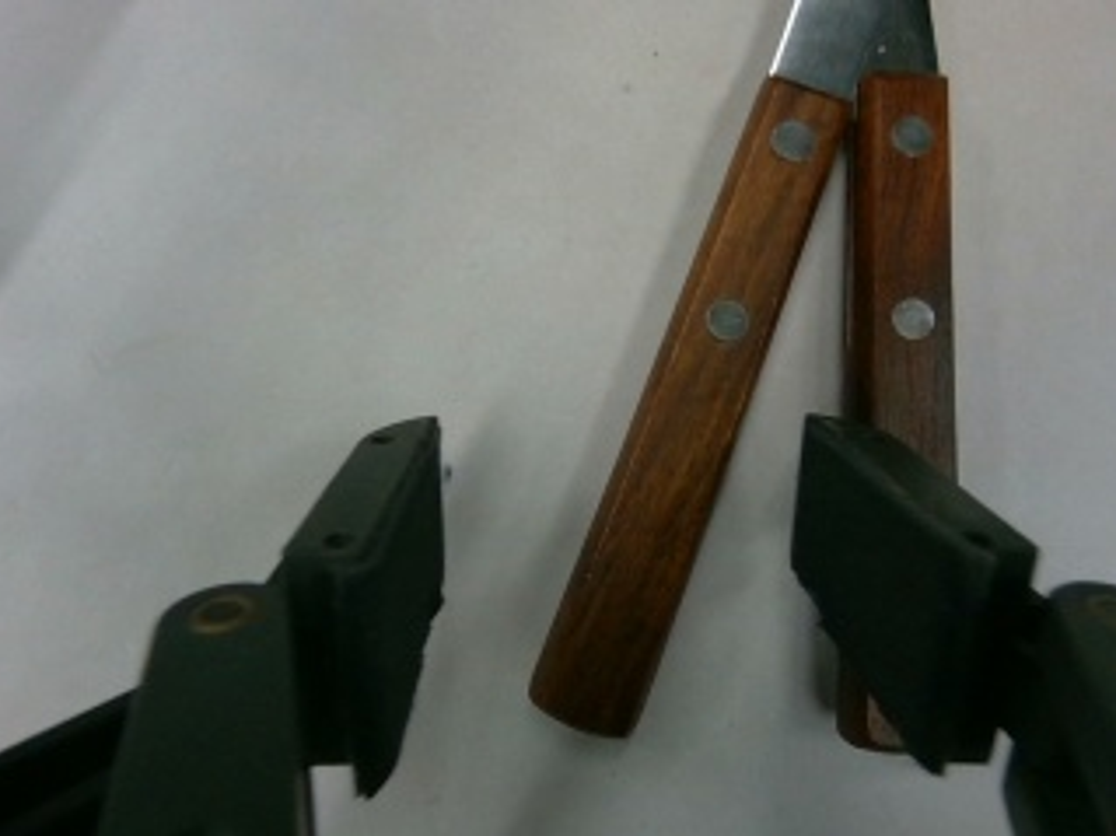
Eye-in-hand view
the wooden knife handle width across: 1.5cm
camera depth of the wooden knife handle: 10.9cm
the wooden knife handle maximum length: 9.9cm
